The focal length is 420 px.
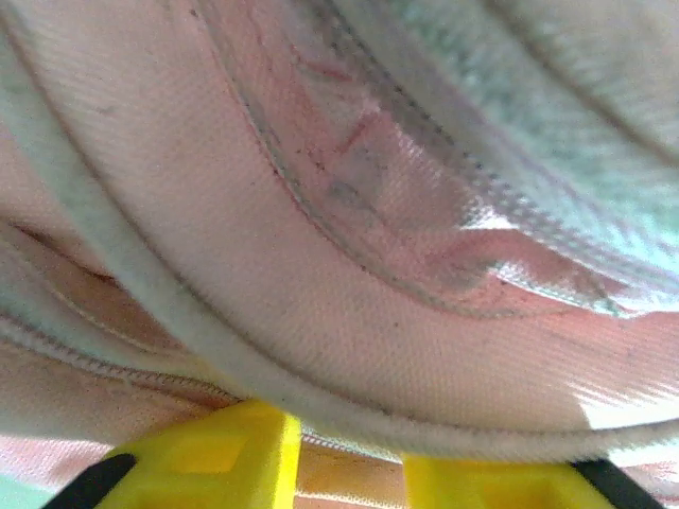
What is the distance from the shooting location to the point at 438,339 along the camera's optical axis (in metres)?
0.07

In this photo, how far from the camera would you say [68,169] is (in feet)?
0.20

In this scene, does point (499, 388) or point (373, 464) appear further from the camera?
point (373, 464)

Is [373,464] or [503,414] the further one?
[373,464]

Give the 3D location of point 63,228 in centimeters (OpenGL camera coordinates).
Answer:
(-4.6, 0.4, -6.9)

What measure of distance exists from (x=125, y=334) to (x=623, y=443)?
0.263 feet

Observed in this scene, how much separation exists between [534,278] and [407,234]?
21mm

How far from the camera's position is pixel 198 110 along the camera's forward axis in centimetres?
6.3

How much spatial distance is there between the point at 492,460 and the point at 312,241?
42 mm

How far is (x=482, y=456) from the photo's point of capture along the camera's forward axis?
0.06 metres

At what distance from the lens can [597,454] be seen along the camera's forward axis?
0.06 meters

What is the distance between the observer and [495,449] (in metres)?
0.06

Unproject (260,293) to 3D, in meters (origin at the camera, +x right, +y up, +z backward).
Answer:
(-0.013, -0.006, -0.066)

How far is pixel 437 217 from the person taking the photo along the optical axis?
6.6 centimetres

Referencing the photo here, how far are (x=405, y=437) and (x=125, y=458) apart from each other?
43 millimetres

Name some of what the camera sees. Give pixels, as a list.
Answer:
- blurred bag (351,213)

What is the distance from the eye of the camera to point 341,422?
6.5cm
